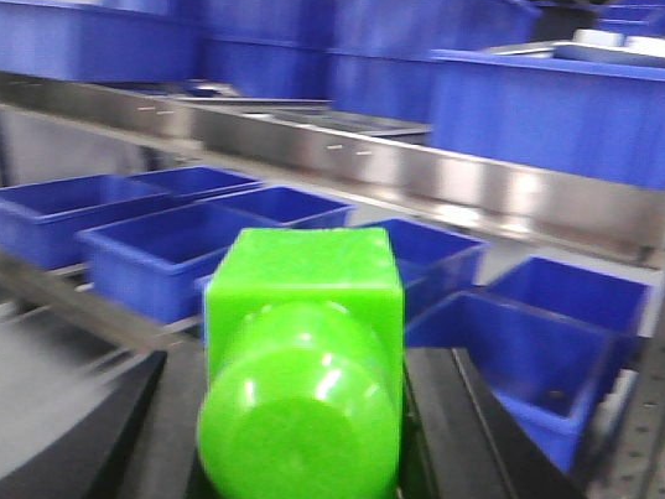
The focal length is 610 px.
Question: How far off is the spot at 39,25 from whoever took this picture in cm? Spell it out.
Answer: One hundred twenty-seven centimetres.

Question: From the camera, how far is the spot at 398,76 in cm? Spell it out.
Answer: One hundred forty-five centimetres.

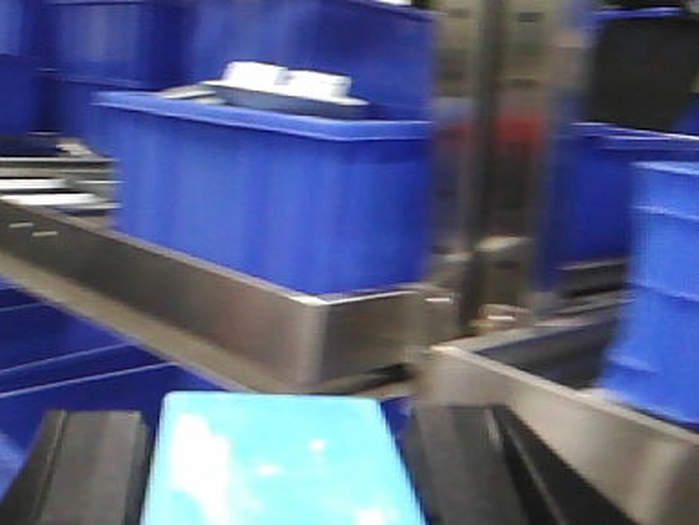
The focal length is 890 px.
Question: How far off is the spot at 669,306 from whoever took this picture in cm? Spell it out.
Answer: Sixty centimetres.

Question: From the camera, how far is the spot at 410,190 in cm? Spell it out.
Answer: Eighty-one centimetres.

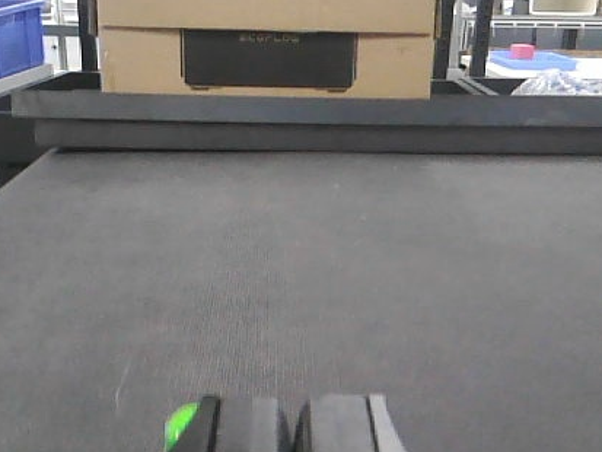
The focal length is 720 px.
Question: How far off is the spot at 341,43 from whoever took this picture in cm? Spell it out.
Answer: Ninety-seven centimetres.

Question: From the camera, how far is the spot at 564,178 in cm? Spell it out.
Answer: Ninety centimetres.

